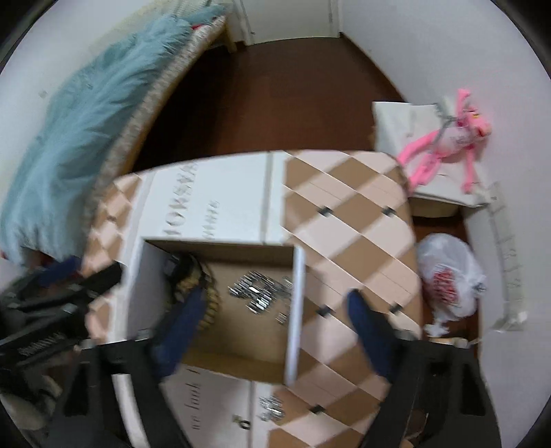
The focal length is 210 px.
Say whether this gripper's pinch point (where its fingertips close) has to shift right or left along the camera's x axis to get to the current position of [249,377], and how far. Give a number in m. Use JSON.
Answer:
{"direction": "left", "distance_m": 0.021}

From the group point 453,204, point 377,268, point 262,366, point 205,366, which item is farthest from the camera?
point 453,204

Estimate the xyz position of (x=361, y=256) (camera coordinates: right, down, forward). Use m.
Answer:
(0.101, 0.026, 0.230)

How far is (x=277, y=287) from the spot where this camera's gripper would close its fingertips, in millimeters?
106

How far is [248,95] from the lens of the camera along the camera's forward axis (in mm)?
1072

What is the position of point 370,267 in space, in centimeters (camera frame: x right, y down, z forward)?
(11.1, 3.8, 22.4)

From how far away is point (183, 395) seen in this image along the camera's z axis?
19.9cm

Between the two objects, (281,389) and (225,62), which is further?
(225,62)

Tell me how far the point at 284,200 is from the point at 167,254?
168mm

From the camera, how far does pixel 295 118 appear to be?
0.938 meters

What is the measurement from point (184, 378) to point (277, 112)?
44.26 inches

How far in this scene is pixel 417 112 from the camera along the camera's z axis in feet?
1.845

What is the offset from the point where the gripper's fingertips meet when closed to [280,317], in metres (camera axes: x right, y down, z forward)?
(0.006, 0.054, 0.091)

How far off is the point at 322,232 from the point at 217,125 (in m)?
1.027

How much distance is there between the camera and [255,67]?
4.017ft

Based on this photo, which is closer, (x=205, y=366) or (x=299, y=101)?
(x=205, y=366)

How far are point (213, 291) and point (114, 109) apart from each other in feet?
1.866

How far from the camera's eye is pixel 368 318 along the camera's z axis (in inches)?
3.42

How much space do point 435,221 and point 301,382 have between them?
0.740 meters

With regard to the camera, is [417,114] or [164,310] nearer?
[164,310]

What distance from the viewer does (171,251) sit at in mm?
239

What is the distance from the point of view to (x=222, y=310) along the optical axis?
0.765 ft

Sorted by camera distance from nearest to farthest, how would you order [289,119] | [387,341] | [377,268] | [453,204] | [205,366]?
1. [387,341]
2. [205,366]
3. [377,268]
4. [453,204]
5. [289,119]

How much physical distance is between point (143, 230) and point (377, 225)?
13.51 inches

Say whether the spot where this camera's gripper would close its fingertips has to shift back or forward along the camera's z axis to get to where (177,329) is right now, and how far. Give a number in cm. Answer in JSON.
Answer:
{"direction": "back", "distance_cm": 4.8}

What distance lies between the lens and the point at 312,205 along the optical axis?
0.863 feet

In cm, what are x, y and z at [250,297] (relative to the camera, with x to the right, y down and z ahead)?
(-2.6, 7.2, 23.3)
